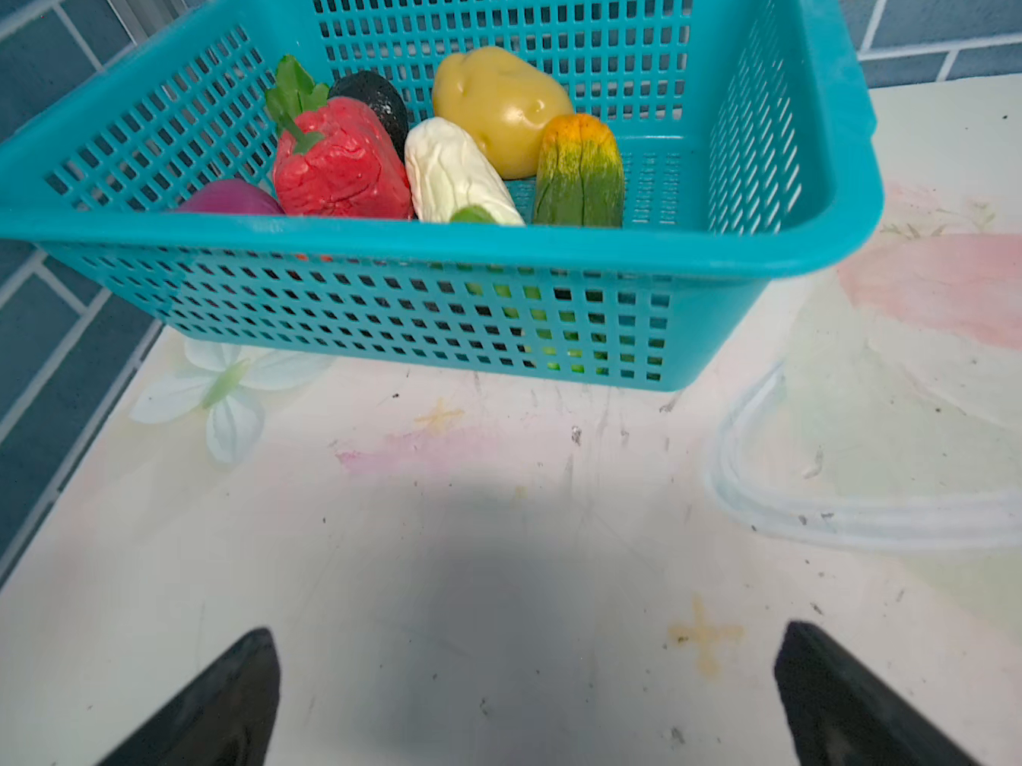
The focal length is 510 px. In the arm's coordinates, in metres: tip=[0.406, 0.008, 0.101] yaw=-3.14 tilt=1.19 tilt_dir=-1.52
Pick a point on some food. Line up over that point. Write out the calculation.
Food: at (579, 175)
Going straight down, the gripper lands at: (554, 727)
Offset right in the picture ~ 0.024 m
Offset up in the picture ~ 0.213 m
Picture right, in the arm's axes = (cos(yaw), sin(yaw)) = (cos(-3.14), sin(-3.14)) = (-1.000, -0.002)
Picture up, in the arm's axes = (-sin(yaw), cos(yaw)) = (0.002, -1.000)
Move = offset right * picture right + offset up * picture up = 0.024 * (-1.000, -0.002) + 0.213 * (0.002, -1.000) = (-0.024, -0.213) m
Target = tip + move = (0.406, 0.008) + (-0.024, -0.213) = (0.382, -0.205) m
Length of the move = sqrt((-0.024)**2 + (-0.213)**2) = 0.214 m
Lined up already (within 0.02 m)? 0.214 >= 0.02, so no
